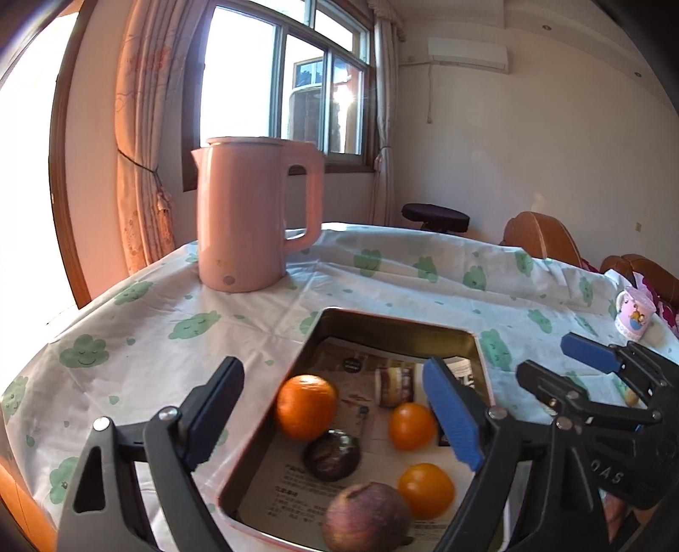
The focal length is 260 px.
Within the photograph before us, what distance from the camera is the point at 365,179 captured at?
2122 millimetres

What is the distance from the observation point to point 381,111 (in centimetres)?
184.6

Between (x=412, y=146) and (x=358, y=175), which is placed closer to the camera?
(x=358, y=175)

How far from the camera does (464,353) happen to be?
22.1cm

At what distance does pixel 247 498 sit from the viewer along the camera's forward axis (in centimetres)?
11.8

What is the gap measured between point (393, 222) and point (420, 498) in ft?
8.260

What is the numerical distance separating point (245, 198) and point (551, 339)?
46.5cm

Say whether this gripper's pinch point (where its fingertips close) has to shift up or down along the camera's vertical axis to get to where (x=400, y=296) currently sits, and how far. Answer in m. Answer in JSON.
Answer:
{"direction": "up", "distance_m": 0.027}

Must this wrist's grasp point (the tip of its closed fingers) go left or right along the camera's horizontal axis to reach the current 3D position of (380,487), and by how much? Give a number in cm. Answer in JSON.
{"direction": "right", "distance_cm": 2.5}

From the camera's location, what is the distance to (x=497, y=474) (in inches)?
1.77

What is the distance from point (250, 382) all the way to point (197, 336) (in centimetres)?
9.7

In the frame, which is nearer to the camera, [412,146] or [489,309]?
[489,309]

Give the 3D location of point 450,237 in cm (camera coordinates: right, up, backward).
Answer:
(21.5, 9.8, -43.1)

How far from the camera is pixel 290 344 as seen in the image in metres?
0.260

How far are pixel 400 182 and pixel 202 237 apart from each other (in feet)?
8.015

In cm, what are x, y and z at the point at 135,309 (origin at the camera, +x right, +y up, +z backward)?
(-25.0, -2.4, -26.1)

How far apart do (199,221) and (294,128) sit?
55.74 inches

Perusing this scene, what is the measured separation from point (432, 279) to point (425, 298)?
0.186ft

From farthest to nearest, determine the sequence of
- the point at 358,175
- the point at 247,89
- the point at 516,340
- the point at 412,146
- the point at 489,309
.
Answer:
the point at 412,146
the point at 358,175
the point at 247,89
the point at 489,309
the point at 516,340

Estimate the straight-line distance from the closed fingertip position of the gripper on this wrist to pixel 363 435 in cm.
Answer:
8.7

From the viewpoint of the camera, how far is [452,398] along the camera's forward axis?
8.6cm

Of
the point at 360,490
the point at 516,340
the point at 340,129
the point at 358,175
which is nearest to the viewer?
the point at 360,490

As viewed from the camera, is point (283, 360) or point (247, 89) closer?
point (283, 360)

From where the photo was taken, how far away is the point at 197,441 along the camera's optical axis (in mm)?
66

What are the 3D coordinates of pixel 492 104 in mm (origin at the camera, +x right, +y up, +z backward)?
(1489, 1726, -1583)

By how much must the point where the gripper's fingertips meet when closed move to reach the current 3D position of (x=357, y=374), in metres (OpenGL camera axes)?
(0.024, -0.042, -0.097)

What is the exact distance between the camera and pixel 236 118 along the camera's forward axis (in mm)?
1030
